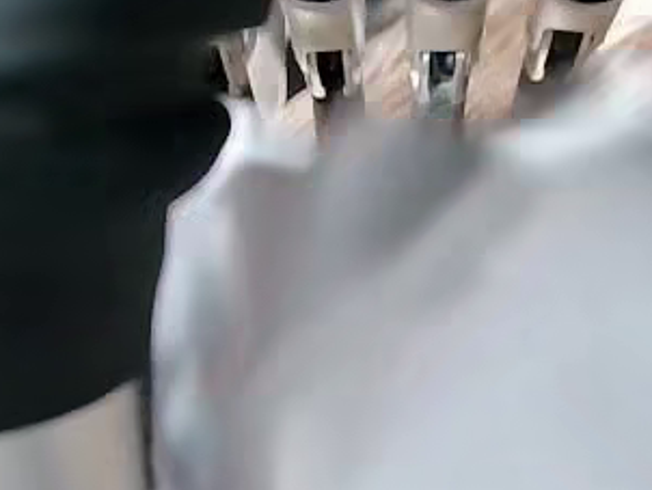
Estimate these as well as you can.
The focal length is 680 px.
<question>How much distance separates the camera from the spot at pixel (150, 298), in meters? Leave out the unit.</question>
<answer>0.068</answer>
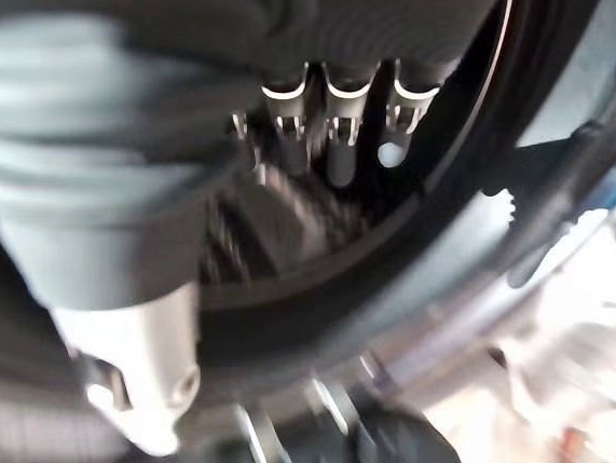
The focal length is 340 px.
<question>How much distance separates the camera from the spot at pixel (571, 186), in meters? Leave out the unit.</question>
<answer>0.150</answer>
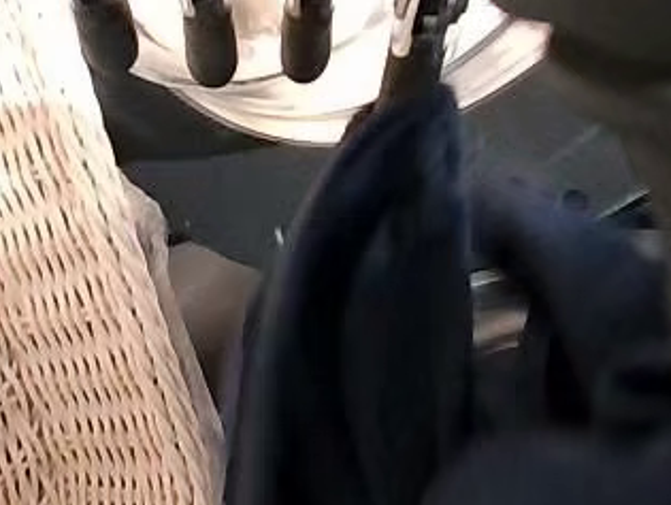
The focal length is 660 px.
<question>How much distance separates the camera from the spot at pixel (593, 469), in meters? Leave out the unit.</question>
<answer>0.119</answer>
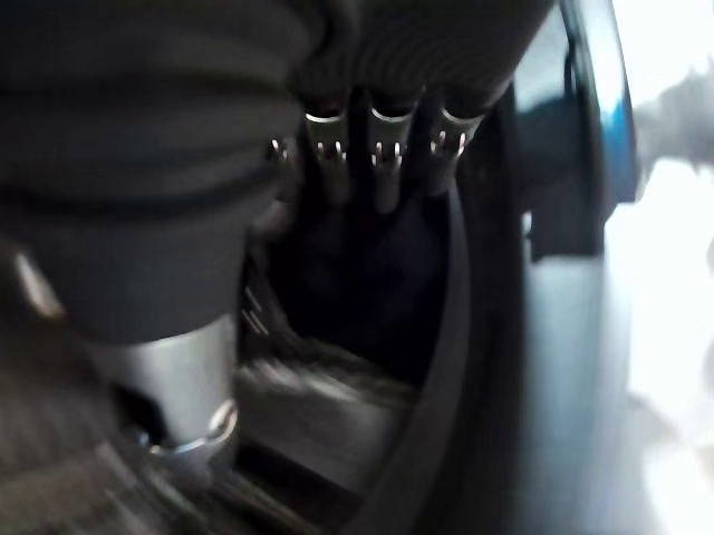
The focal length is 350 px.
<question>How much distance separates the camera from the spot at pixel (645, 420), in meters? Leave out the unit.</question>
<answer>0.109</answer>
